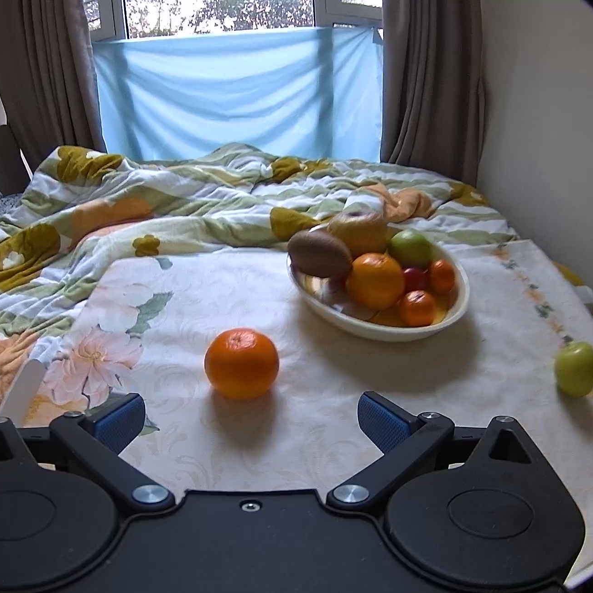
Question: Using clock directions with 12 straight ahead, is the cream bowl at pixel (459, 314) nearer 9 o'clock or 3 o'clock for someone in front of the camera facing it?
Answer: 9 o'clock

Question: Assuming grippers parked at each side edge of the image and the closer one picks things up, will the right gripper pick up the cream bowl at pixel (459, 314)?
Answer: yes

